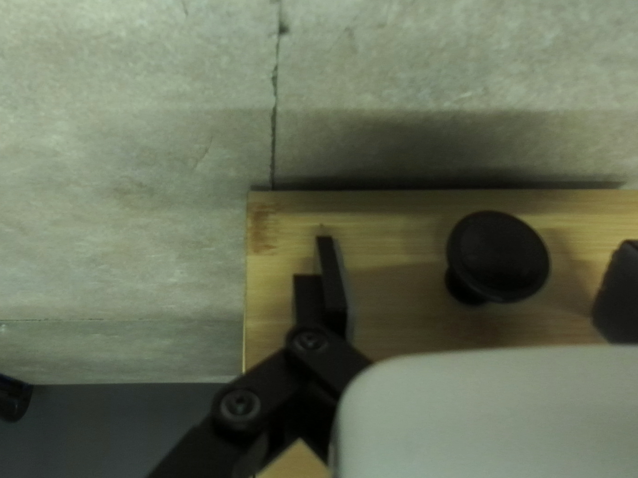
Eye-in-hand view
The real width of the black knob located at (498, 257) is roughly 1.3 inches.
